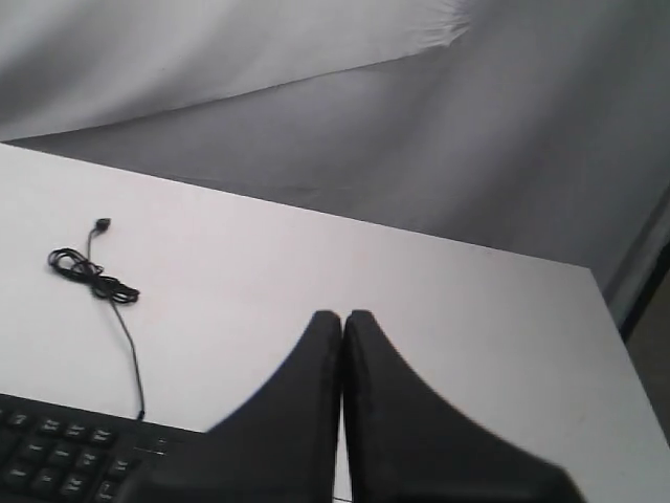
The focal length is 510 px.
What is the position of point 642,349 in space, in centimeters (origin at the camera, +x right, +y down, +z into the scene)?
(71.9, 28.0, 121.7)

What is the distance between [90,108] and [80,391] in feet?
2.308

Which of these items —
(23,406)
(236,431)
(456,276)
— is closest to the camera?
(236,431)

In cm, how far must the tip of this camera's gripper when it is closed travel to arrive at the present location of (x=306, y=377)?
3.8

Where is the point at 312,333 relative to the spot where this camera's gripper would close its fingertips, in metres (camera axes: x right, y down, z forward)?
(-0.006, -0.013, -0.018)

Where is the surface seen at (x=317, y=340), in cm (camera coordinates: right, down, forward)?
(-0.3, 2.1, 9.9)

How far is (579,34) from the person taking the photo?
0.792 m

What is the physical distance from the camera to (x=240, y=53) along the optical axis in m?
0.893

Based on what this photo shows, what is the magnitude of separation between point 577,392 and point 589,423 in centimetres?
3.7

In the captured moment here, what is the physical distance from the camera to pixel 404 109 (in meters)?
0.900

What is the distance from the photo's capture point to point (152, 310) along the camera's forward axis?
52.7cm

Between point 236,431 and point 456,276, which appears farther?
point 456,276

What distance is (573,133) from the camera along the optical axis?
2.871ft

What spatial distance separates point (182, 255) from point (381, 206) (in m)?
0.492

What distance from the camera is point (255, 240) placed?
65.5cm

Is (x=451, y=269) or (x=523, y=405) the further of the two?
(x=451, y=269)

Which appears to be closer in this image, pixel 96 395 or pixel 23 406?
pixel 23 406

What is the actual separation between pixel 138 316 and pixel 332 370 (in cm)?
47.6

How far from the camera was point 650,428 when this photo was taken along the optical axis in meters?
0.504

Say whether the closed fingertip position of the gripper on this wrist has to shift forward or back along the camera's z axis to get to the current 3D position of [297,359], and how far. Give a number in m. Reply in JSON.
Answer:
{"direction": "back", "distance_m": 0.029}

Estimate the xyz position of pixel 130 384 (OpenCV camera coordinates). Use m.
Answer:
(-0.177, 0.134, 0.452)

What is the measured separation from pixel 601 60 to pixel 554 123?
0.115 meters

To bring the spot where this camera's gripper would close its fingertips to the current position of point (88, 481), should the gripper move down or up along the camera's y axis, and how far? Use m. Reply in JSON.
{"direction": "down", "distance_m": 0.137}

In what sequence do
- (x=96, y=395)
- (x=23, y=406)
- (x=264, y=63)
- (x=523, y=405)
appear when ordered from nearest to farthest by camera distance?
1. (x=23, y=406)
2. (x=96, y=395)
3. (x=523, y=405)
4. (x=264, y=63)

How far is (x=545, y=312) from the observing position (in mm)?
626

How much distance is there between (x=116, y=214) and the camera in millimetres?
652

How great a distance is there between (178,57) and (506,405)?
0.765 metres
